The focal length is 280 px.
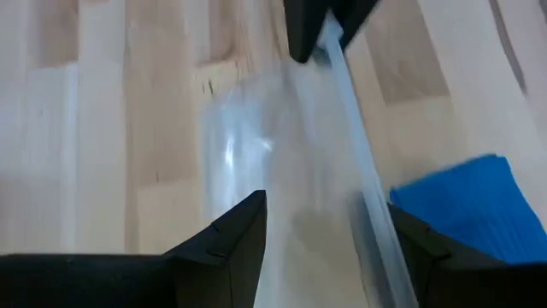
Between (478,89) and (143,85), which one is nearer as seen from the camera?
(478,89)

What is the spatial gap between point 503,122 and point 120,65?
0.274m

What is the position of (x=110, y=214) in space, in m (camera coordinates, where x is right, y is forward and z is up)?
(-0.110, 0.183, -0.038)

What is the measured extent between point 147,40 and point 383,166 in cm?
19.9

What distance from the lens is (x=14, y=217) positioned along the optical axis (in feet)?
0.616

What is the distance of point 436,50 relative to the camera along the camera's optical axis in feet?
0.633

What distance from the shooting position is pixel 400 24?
0.200 meters

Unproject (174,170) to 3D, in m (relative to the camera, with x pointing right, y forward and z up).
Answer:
(-0.069, 0.187, -0.009)

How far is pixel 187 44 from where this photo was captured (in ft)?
0.692

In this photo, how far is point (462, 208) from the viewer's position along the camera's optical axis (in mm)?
123

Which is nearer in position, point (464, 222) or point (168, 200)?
point (464, 222)

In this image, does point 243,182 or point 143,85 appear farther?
point 143,85

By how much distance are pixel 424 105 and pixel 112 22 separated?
24.7 centimetres

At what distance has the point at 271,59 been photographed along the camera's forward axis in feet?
0.663

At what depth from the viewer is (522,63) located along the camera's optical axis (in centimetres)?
18.5

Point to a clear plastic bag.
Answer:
[282,154]

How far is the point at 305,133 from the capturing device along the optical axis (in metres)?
0.186
